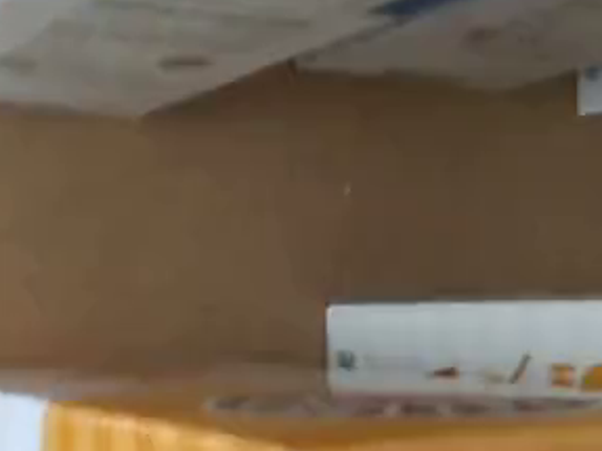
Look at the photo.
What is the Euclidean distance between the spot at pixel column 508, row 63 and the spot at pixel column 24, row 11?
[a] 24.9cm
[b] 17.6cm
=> [b] 17.6cm
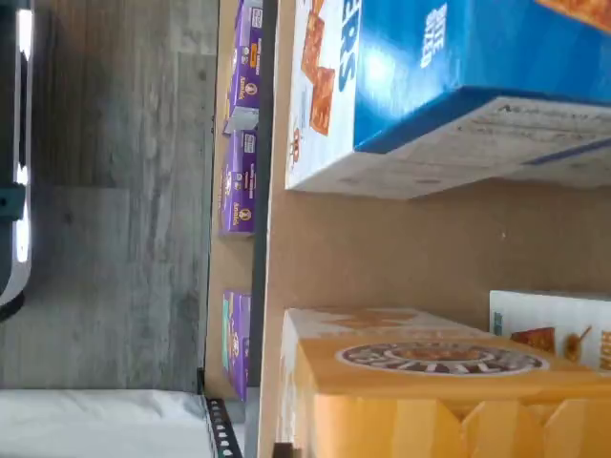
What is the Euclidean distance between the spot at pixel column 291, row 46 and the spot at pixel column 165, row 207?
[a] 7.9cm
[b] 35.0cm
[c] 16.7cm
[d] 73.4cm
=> [d] 73.4cm
